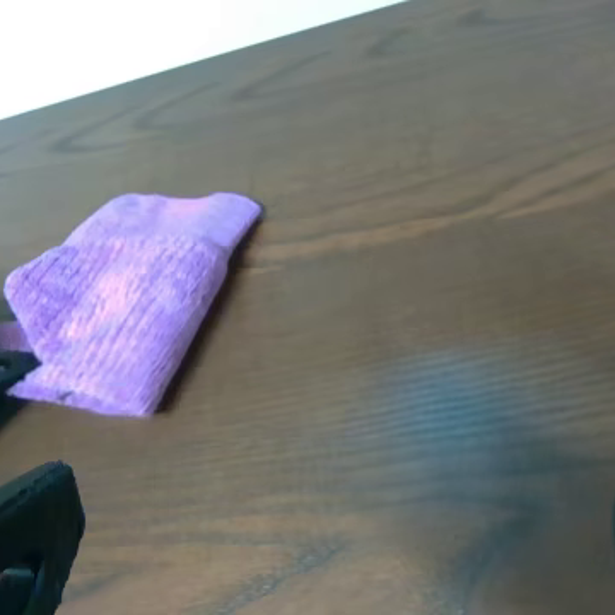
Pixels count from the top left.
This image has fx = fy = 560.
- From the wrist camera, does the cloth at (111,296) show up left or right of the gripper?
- Left.
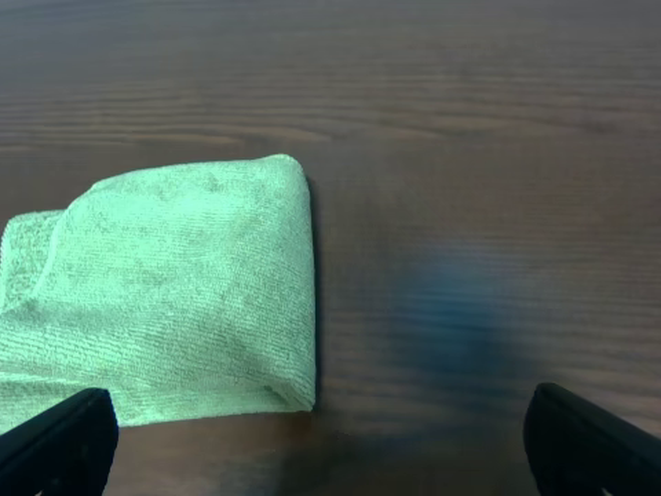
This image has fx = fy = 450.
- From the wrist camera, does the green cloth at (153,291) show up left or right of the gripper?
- Left.
